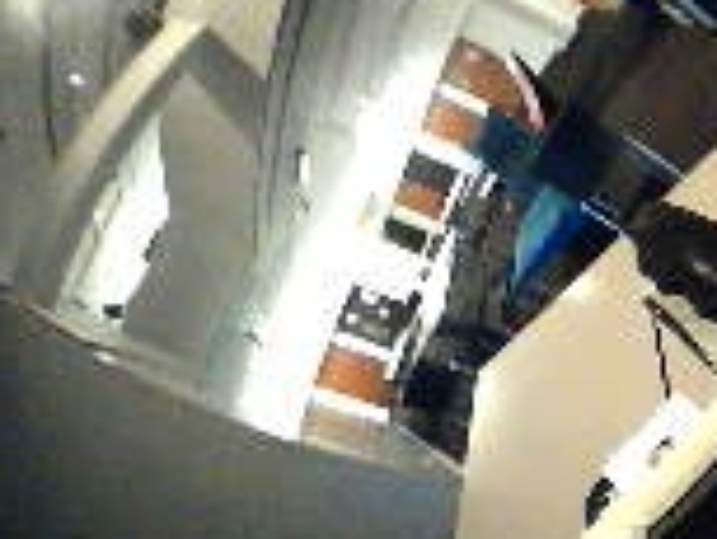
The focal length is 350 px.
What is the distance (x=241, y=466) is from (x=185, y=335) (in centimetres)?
292.7

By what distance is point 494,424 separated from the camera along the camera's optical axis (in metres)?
0.949

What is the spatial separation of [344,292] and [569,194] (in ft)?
18.350

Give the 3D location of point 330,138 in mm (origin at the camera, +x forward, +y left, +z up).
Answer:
(5181, 470, 1844)

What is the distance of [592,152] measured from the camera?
56.53 inches

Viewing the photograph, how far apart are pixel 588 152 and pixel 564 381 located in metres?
1.303

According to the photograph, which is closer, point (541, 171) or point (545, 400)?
point (545, 400)

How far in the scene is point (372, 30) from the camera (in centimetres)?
447.0

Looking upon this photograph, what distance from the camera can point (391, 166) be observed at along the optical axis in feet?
20.361

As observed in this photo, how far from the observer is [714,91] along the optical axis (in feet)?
4.466

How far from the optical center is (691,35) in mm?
1831

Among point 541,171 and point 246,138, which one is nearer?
point 541,171

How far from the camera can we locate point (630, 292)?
0.546 m

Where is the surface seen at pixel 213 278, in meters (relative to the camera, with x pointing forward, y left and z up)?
(4.646, 1.850, -0.072)

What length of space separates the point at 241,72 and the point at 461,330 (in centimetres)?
323.3

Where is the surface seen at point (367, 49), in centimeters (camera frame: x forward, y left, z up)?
(465.6, 8.1, 298.8)

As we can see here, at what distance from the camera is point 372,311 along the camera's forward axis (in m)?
6.813

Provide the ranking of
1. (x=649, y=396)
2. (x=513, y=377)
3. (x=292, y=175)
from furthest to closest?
(x=292, y=175) > (x=513, y=377) > (x=649, y=396)

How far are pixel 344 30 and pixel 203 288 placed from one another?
3.433 metres

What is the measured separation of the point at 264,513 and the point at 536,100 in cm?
466.8

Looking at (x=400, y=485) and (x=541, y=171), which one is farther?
(x=400, y=485)

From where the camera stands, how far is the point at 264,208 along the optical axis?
4.581m

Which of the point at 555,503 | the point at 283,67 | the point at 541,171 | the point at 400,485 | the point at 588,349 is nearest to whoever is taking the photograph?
the point at 555,503
